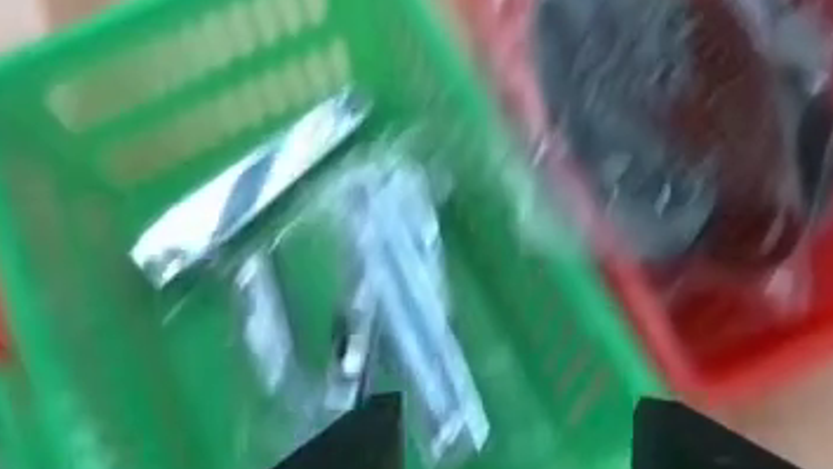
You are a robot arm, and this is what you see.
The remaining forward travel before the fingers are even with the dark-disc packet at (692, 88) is 9 cm.
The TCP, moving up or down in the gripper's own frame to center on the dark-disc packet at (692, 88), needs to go 4 cm up.
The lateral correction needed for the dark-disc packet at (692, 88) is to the right.
